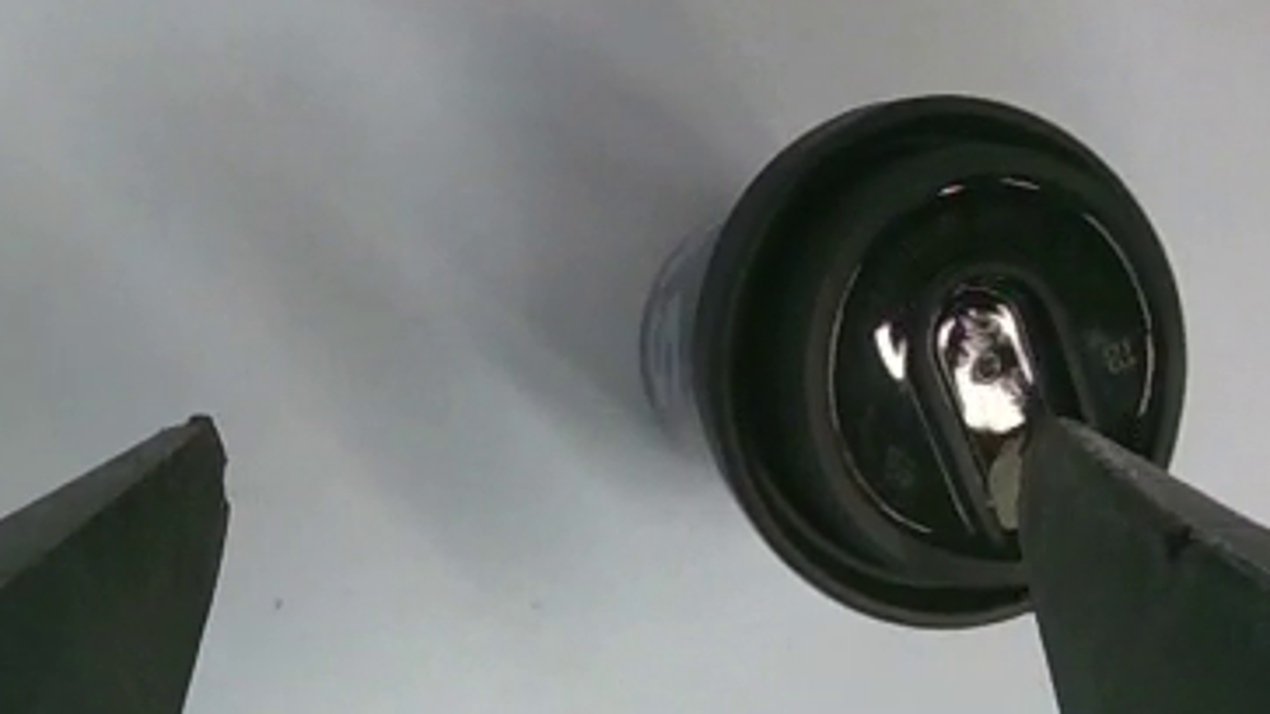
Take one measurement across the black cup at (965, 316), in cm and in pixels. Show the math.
Real span ≈ 8.5 cm
Endpoints: (757, 525), (1111, 171)
Apparent span = √((1111 - 757)² + (525 - 171)²) = 501 px
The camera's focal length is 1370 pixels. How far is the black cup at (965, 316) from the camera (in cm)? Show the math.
Distance = focal length · real span / apparent span = 1370 · 8.5 / 501 = 23.2 cm
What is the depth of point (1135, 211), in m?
0.235
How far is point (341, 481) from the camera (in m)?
0.294
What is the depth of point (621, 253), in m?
0.311
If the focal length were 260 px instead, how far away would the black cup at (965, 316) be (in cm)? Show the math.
Distance = focal length · real span / apparent span = 260 · 8.5 / 501 = 4.4 cm
